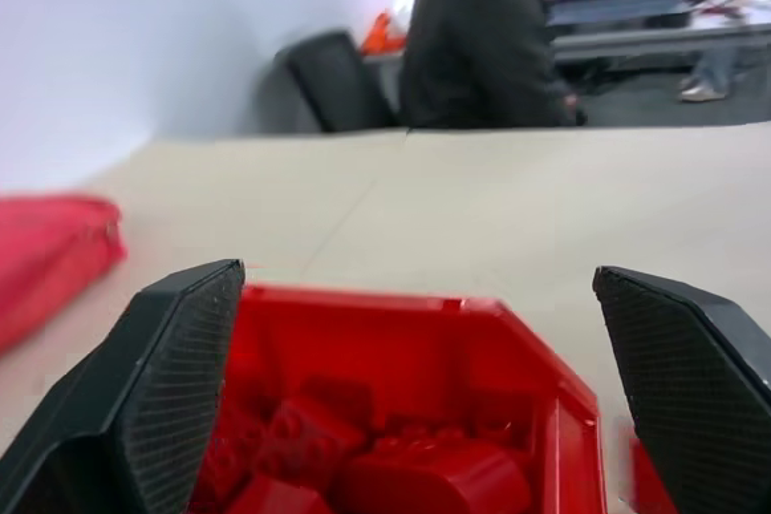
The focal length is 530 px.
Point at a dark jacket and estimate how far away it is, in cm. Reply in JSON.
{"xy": [478, 64], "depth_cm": 87.3}
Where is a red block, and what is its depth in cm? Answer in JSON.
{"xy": [274, 509], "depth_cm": 18.9}
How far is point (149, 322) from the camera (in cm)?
7.0
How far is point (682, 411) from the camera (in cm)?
7.4
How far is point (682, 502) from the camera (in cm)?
7.4
